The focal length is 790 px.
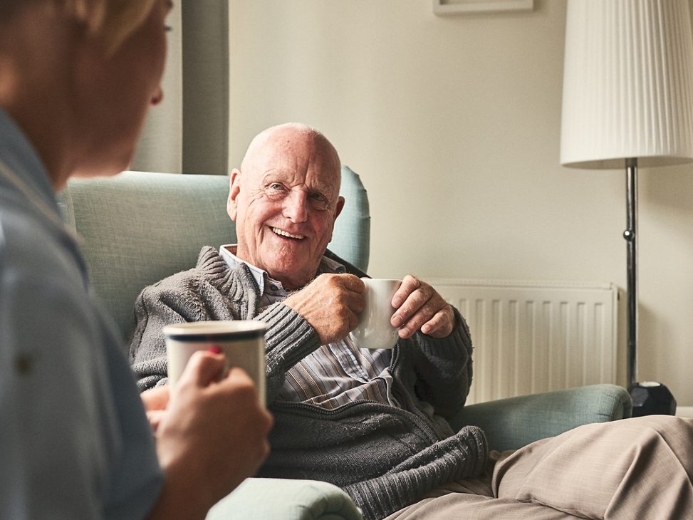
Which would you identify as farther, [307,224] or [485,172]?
[485,172]

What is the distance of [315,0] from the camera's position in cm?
252

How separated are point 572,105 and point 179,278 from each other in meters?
1.13

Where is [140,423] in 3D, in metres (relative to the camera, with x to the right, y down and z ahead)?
(-0.12, 0.10, 0.46)

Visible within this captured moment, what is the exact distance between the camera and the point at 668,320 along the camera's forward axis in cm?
237

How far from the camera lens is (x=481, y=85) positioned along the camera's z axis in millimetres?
2435

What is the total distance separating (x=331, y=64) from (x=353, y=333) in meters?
1.40

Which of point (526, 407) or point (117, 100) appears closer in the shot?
point (117, 100)

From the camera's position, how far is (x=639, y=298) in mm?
2385

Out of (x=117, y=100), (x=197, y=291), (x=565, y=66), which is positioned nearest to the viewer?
(x=117, y=100)

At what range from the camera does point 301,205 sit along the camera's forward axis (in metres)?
1.57

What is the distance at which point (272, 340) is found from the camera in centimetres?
126

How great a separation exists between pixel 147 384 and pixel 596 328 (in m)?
1.52

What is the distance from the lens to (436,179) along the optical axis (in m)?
2.47

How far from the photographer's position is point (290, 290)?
1608 mm

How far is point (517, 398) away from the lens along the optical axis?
5.49 feet

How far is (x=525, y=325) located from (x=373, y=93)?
34.1 inches

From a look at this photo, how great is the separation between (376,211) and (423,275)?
0.25 metres

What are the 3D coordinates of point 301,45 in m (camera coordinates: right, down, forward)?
(-0.15, -0.69, 2.54)

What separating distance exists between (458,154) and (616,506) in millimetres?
1480

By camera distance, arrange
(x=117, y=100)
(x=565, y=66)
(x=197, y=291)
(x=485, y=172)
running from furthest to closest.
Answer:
(x=485, y=172) → (x=565, y=66) → (x=197, y=291) → (x=117, y=100)

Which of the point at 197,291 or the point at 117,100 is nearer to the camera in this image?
the point at 117,100

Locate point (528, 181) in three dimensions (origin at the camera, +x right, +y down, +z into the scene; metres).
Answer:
(0.56, -0.24, 2.42)
